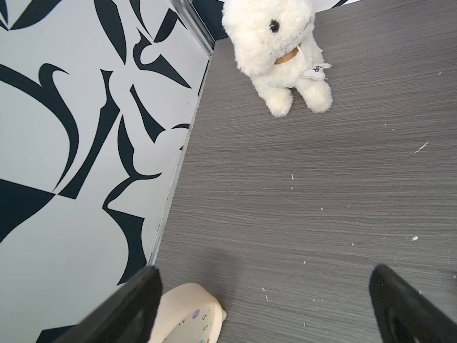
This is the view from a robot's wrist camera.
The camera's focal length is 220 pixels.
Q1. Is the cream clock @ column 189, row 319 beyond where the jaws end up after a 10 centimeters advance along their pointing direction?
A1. nope

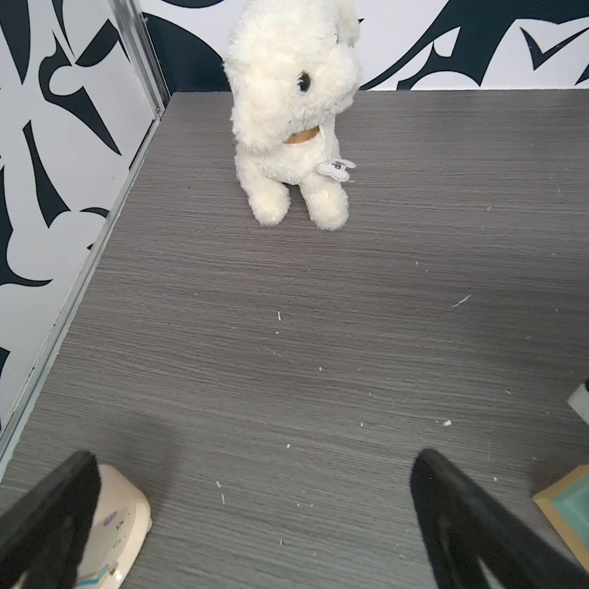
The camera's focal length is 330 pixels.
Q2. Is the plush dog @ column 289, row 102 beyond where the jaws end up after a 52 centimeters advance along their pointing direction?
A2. nope

